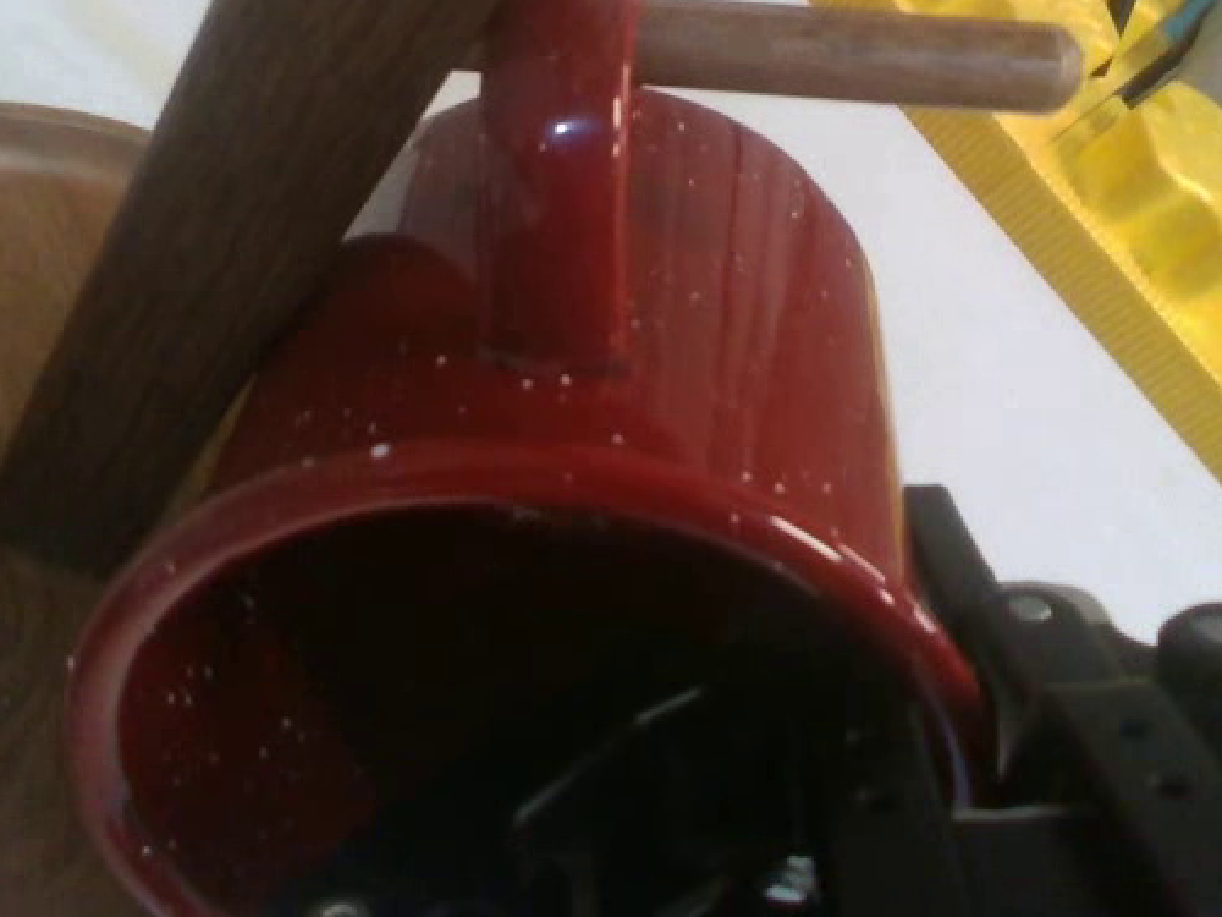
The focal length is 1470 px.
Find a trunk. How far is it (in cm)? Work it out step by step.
Pixel: (318, 111)
Edges: (187, 58), (382, 175)
Size in pixels = sqrt((382 - 187)^2 + (175 - 58)^2) = 227 px
Actual size ≈ 2.3 cm
Distance = focal length * actual size / size in pixels = 1470 * 2.3 / 227 = 14.9 cm
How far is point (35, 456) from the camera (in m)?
0.208
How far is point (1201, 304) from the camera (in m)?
0.767
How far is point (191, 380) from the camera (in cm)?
18.6
